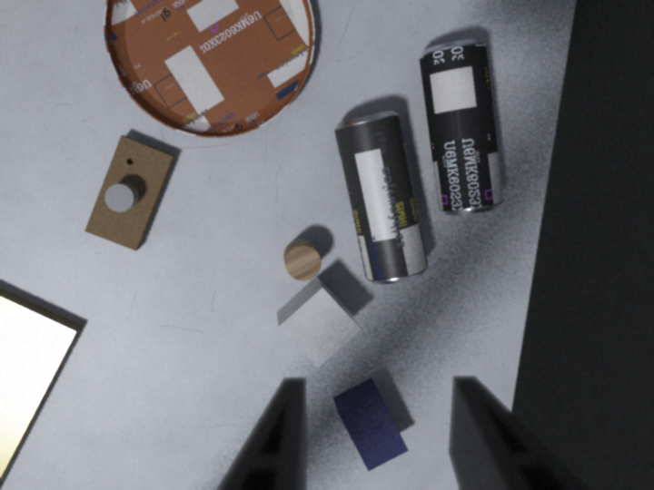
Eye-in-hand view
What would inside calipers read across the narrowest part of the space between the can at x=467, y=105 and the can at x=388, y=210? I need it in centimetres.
2.0

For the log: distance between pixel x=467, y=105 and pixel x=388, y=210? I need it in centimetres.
10.1

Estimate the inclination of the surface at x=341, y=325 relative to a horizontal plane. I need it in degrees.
0

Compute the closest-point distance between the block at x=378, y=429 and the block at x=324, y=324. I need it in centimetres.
4.9

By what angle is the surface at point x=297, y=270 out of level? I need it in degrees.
0

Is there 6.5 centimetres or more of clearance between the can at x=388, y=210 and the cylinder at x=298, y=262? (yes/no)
No.

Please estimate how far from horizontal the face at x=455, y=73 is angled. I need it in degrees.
18

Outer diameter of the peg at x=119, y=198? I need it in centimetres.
2.1

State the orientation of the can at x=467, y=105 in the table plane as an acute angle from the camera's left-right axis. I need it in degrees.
81

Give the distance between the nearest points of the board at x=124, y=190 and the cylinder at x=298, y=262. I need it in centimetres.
11.3

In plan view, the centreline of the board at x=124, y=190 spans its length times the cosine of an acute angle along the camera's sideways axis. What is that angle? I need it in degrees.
67

